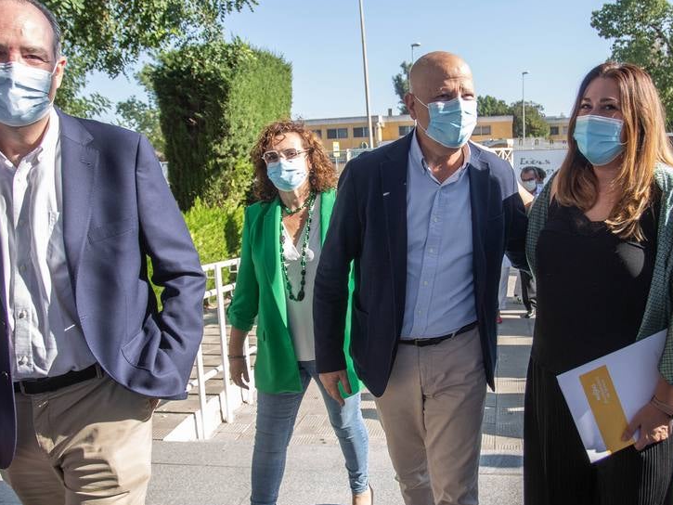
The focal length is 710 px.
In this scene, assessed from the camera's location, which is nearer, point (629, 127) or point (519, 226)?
point (629, 127)

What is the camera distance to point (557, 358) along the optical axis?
2.14 metres

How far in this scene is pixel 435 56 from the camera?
2509 millimetres

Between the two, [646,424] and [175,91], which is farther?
[175,91]

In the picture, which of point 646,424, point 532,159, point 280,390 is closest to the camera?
point 646,424

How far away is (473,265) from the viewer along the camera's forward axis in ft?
7.85

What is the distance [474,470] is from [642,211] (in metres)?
1.01

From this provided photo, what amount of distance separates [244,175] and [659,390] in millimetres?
14981

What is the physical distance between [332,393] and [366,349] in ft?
0.99

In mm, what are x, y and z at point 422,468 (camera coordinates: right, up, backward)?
(335, -836, -2689)

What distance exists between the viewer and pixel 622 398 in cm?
195

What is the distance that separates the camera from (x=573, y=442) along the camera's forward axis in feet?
7.07

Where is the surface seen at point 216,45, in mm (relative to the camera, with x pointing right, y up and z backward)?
(-1635, 2836, -10334)

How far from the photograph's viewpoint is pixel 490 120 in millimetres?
70845

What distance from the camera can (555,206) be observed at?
2.19m

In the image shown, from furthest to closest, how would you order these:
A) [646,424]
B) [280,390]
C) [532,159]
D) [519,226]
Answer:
1. [532,159]
2. [280,390]
3. [519,226]
4. [646,424]

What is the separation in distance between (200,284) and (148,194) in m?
0.30

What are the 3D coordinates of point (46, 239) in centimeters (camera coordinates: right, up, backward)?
(-78, 3, -200)

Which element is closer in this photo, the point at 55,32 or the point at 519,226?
the point at 55,32

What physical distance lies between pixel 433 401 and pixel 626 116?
3.58 feet

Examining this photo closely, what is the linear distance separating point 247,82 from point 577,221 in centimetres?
1510

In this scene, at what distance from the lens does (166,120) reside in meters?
16.4

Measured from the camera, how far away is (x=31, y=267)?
199 cm
